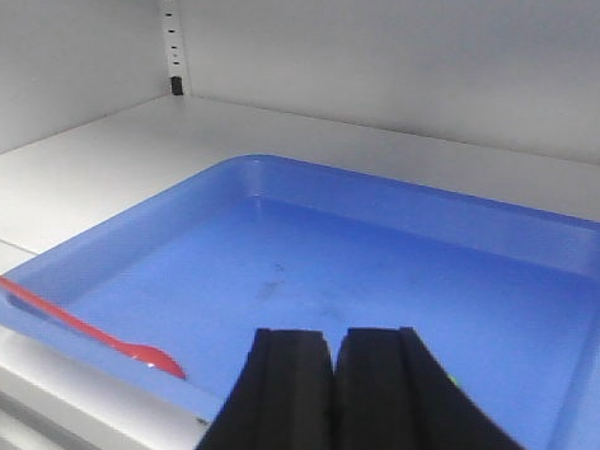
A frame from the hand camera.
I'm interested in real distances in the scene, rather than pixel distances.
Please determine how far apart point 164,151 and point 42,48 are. 16.6 centimeters
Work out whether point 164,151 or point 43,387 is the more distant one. point 164,151
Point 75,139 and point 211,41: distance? 20.0 centimeters
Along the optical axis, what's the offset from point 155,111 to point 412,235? -30.7 centimeters
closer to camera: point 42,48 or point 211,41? point 42,48
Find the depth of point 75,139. 68.5 centimeters
